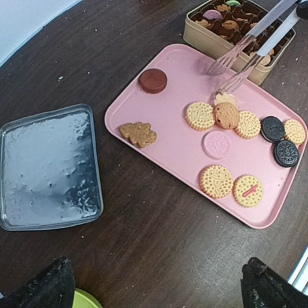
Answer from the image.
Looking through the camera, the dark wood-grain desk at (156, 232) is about 28.6 centimetres away.
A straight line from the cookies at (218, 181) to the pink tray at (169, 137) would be 9.6 centimetres long.
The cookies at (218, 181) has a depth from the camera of 29.4 centimetres.
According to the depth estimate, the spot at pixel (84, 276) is 26.4 centimetres from the camera.
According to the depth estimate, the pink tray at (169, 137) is 32.3 centimetres from the camera.
